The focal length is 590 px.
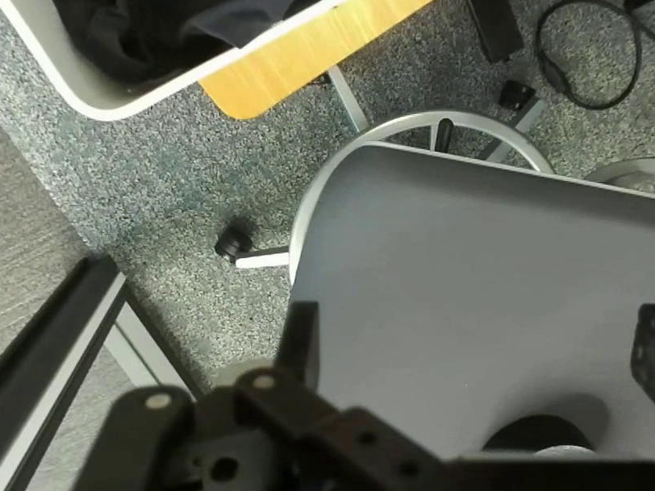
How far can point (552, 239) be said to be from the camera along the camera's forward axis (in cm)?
48.5

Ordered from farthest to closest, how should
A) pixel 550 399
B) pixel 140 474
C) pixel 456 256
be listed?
pixel 550 399
pixel 456 256
pixel 140 474

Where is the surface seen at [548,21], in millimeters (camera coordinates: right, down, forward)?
(441, -449, 1152)

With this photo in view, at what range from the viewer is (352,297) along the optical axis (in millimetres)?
494

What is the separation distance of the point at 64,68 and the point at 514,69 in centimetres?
101.8

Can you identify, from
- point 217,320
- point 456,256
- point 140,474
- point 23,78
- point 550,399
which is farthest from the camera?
point 217,320

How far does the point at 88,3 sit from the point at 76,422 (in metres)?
1.166

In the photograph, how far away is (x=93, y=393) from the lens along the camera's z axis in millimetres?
1306

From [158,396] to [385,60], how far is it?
1124 mm

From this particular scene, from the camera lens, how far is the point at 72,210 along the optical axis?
1193 millimetres

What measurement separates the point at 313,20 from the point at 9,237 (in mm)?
948

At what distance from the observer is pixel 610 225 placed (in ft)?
1.585

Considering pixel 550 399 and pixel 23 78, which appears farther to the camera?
pixel 23 78

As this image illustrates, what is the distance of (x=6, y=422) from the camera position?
0.732 meters

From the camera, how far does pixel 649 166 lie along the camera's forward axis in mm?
496

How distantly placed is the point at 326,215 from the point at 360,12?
6.70 inches

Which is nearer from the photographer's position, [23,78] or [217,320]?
[23,78]

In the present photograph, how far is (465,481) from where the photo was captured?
79 mm

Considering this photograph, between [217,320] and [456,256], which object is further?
[217,320]

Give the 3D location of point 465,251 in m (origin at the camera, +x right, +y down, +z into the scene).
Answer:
(0.115, 0.005, 0.487)

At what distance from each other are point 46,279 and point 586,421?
1.062 meters

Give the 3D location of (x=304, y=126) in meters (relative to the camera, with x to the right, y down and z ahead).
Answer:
(-0.044, -0.236, 1.179)

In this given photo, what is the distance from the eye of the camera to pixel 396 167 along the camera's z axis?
0.477m
